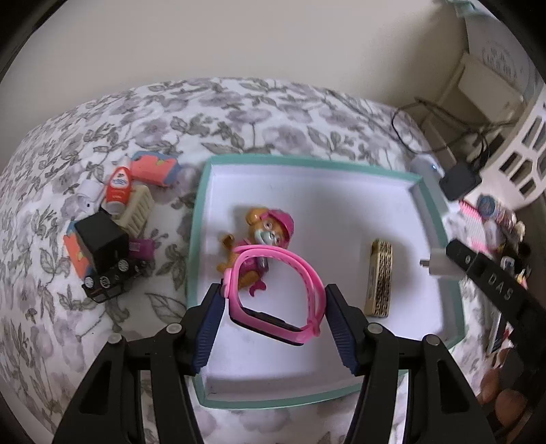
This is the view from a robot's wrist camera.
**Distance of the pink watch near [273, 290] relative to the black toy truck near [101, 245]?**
~6.2 in

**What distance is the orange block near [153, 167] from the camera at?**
~8.0 in

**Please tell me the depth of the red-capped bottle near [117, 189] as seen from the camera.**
~6.4 in

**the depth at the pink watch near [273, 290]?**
~7.2 in

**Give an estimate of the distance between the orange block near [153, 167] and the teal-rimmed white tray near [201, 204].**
~3.5 in

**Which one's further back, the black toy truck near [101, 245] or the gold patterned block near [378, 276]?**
the gold patterned block

